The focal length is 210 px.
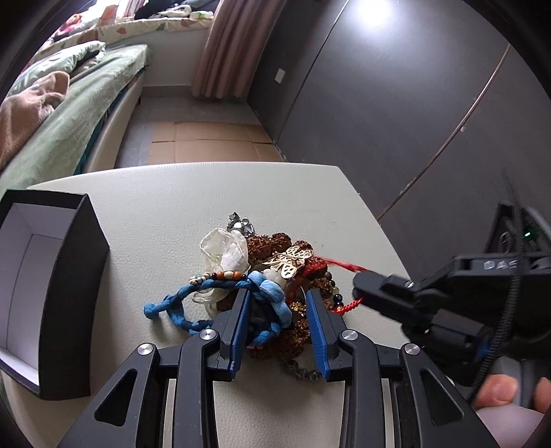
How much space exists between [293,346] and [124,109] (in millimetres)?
1005

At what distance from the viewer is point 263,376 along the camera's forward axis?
0.119 m

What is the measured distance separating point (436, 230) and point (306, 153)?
0.644 metres

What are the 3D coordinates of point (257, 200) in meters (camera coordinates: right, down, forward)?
(-0.020, -0.039, 0.204)

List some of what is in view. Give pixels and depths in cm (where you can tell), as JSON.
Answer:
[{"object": "open black box", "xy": [76, 276]}, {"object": "gold dragonfly charm", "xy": [289, 262], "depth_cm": 14.1}, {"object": "sheer white scrunchie", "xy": [224, 252], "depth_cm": 13.7}, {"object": "green cover", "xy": [86, 121]}, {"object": "blue braided bracelet", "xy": [179, 300]}, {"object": "red cord", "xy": [345, 265]}]

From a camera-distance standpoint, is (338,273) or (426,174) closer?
(338,273)

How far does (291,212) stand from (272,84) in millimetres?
1237

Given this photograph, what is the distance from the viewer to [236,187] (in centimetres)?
20.4

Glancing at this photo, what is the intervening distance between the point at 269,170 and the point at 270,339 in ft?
0.613

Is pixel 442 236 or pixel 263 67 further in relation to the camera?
pixel 263 67

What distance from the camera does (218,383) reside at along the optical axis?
0.107m

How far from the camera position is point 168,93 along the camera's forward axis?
1113mm

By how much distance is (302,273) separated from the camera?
0.145 metres

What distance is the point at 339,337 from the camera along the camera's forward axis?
7.5 centimetres

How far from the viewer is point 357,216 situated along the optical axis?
243 millimetres

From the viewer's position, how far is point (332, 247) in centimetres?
20.3

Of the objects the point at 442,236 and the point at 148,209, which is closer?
the point at 148,209

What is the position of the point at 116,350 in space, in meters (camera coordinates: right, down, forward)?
(-0.101, 0.070, 0.092)
